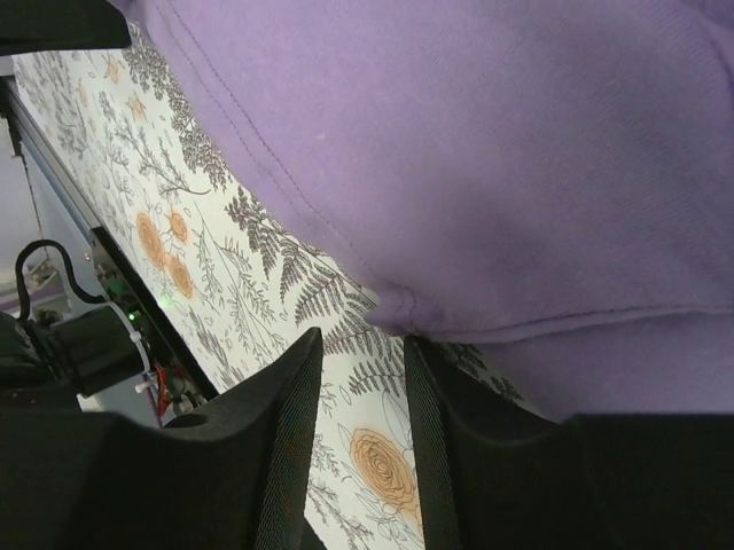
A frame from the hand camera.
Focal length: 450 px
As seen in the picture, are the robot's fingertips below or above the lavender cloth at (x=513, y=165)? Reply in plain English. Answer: The robot's fingertips appear below the lavender cloth at (x=513, y=165) in the picture.
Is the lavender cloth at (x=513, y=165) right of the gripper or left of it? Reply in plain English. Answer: The lavender cloth is positioned to the gripper's right.
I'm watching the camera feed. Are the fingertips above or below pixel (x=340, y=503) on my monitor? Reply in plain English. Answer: In the picture, the fingertips are above pixel (x=340, y=503).
